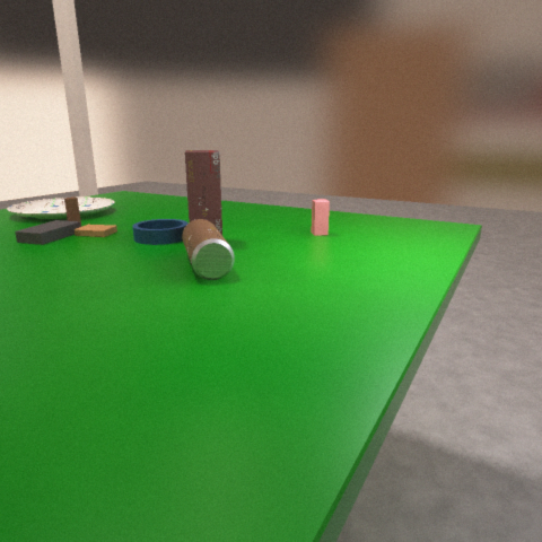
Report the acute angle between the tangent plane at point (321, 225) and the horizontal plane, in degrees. 90 deg.
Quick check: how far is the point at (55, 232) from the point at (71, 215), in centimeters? 8.3 cm.
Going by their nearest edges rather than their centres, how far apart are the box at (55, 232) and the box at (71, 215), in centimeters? 1.1 cm.
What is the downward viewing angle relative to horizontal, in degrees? 18 deg.
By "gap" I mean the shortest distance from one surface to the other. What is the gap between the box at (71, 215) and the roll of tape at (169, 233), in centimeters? 14.2 cm.
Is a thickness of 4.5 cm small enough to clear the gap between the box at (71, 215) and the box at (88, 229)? No.
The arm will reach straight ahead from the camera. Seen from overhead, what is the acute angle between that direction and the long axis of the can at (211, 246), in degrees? 16 deg.
